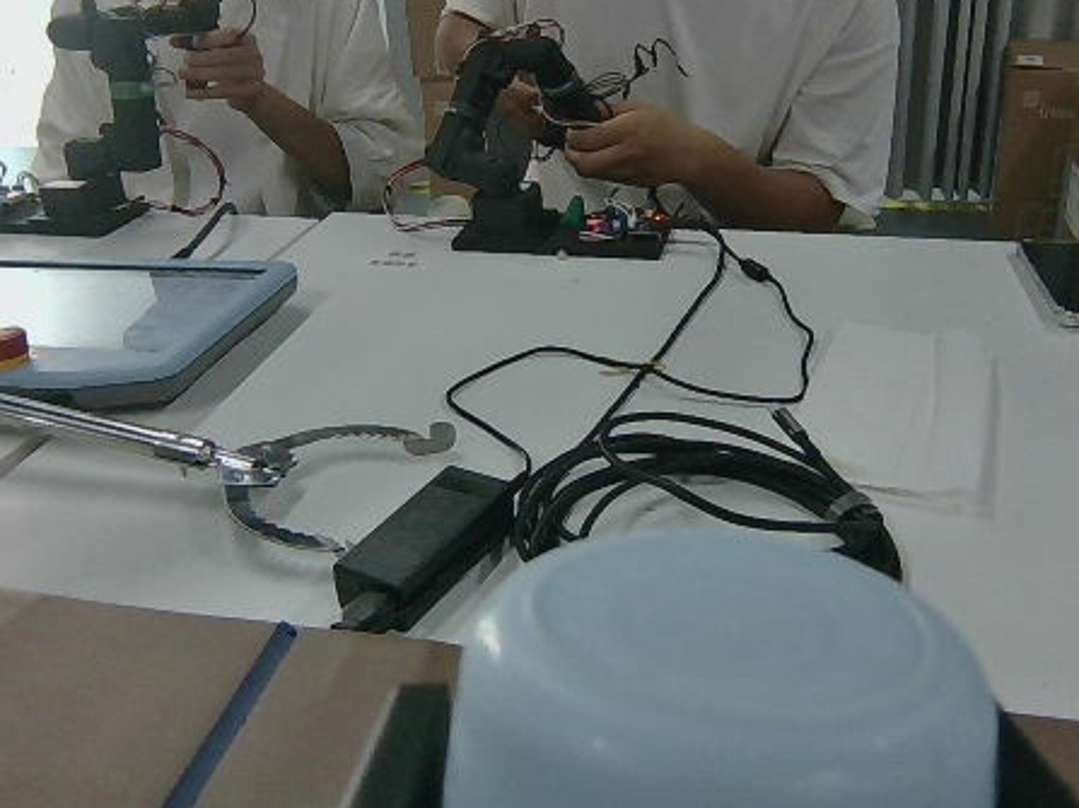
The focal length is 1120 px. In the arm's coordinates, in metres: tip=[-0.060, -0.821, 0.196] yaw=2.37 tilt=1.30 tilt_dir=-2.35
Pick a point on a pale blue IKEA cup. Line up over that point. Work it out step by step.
Pale blue IKEA cup: at (708, 717)
Where the gripper would land: (686, 734)
Gap right in the picture ~ -0.001 m
Gap up in the picture ~ -0.040 m
Picture right, in the arm's axes = (cos(yaw), sin(yaw)) = (cos(2.37), sin(2.37)) = (-0.717, 0.697)
Picture up, in the arm's axes = (-sin(yaw), cos(yaw)) = (-0.697, -0.717)
Move = gap right * picture right + gap up * picture up = -0.001 * (-0.717, 0.697) + (-0.040) * (-0.697, -0.717) = (0.029, 0.028) m
Goal = tip + move = (-0.060, -0.821) + (0.029, 0.028) = (-0.031, -0.793) m
Distance to move = sqrt(0.029**2 + 0.028**2) = 0.040 m
Lined up before moving (within 0.02 m)? 0.040 >= 0.02, so no
